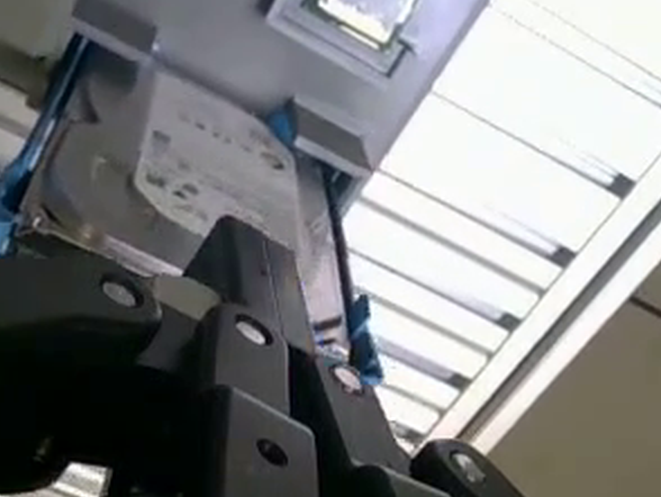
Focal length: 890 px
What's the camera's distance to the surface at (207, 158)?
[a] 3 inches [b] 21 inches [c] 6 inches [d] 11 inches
[d]
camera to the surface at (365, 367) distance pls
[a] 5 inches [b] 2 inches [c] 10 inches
[c]
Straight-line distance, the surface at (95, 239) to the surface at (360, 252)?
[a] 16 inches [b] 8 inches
[b]
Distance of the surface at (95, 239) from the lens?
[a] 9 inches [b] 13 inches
[a]
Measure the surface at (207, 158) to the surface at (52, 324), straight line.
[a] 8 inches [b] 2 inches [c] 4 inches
[a]
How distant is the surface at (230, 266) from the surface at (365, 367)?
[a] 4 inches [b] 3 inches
[a]
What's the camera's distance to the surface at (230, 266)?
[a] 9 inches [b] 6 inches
[b]
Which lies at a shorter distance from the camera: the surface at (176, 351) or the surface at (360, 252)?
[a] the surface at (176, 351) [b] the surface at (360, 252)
[a]
